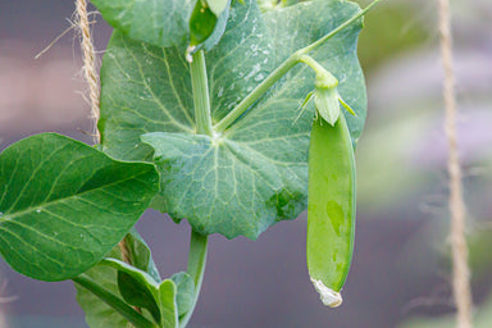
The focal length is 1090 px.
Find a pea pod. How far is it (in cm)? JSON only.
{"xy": [331, 206], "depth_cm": 32.2}
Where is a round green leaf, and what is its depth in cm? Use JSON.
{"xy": [256, 140], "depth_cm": 35.3}
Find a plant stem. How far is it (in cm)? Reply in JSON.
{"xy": [282, 72], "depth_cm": 32.9}
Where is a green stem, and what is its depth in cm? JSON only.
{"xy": [201, 130], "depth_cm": 34.5}
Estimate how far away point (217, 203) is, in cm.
34.0
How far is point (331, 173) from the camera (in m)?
0.321
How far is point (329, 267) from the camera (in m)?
0.326
